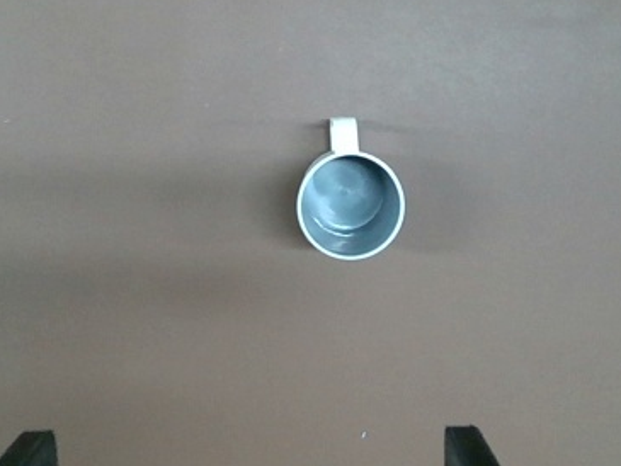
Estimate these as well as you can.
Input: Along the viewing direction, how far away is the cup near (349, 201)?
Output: around 584 millimetres
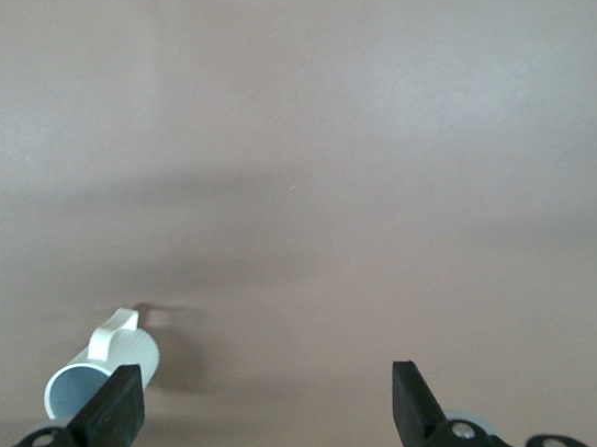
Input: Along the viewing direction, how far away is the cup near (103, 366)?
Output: around 403 millimetres
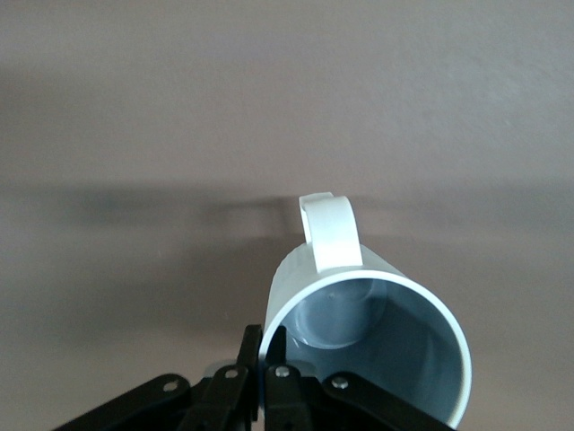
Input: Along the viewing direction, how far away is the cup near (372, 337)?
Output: around 205 millimetres
